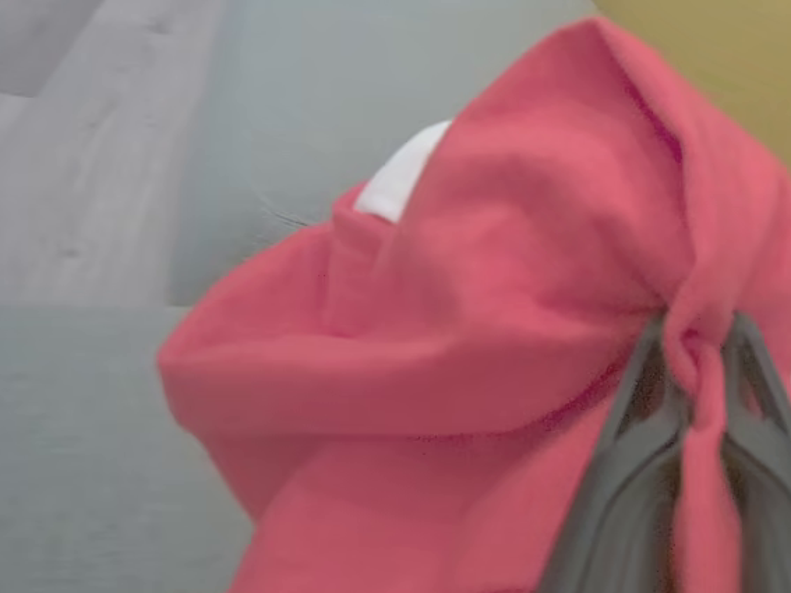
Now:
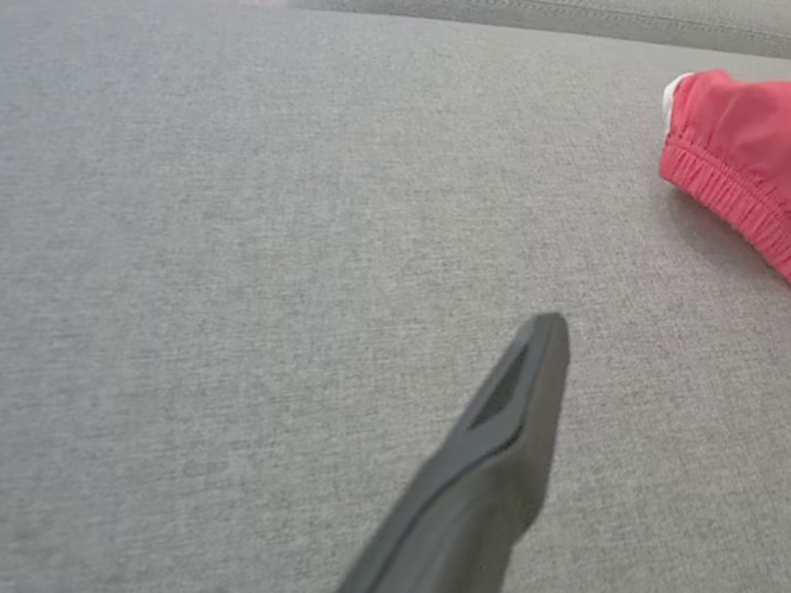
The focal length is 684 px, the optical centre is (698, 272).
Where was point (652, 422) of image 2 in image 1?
out of view
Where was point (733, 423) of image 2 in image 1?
out of view
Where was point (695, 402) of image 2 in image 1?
out of view
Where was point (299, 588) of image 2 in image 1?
out of view
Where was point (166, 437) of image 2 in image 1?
out of view
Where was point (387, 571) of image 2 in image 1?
on the gripper
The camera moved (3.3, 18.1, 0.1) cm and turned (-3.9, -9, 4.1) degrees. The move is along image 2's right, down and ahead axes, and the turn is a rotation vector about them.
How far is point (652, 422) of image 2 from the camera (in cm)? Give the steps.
In image 1: out of view, so can't triangulate
Estimated depth: about 20.4 cm
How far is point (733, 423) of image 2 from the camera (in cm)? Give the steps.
In image 1: out of view, so can't triangulate
Estimated depth: about 21.1 cm
